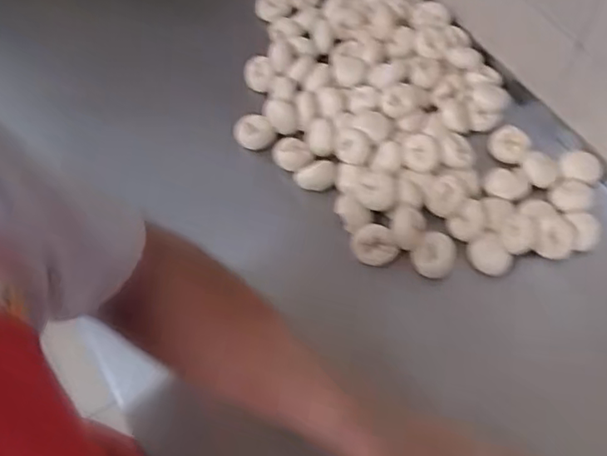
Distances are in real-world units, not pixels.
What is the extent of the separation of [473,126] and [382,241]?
219 millimetres

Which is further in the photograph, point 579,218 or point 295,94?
point 295,94

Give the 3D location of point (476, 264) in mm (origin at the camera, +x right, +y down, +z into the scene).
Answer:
(198, 42, 686)

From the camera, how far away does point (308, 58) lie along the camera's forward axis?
829 millimetres

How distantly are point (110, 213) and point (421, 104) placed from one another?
0.518 meters

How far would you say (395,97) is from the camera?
751 mm

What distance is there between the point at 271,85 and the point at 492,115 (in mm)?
294

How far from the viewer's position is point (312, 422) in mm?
467

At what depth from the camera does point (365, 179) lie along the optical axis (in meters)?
0.707

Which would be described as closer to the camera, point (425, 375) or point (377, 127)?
point (377, 127)

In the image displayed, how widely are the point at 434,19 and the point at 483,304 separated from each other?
387mm

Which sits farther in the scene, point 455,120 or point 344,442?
point 455,120

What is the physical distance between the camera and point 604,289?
2.242 feet

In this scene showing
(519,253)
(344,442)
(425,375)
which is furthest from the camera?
(425,375)

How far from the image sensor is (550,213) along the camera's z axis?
26.52 inches

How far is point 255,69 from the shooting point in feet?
2.688

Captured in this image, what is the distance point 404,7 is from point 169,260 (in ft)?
1.820

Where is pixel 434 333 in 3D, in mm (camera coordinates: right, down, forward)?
(177, 142, 805)

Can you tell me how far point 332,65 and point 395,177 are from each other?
210 millimetres

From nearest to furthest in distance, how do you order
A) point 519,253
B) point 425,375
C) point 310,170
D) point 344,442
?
point 344,442 < point 519,253 < point 310,170 < point 425,375

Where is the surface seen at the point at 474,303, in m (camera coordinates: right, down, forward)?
(0.219, 0.097, 0.766)

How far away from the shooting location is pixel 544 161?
0.712 m

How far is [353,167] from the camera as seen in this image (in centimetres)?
73.1
